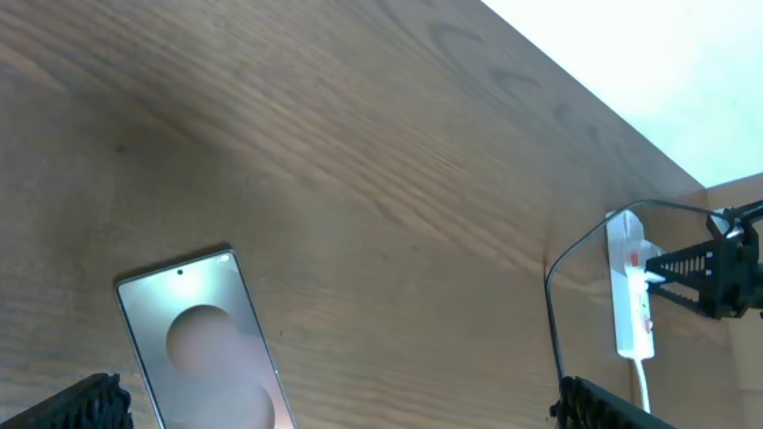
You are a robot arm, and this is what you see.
Give me the side offset to the phone seen at (210, 373), measured from the fingertips.
left: 8.9 centimeters
Along the tool's pointing axis, how far past the tip is the phone seen at (210, 373)?
about 14.3 centimeters
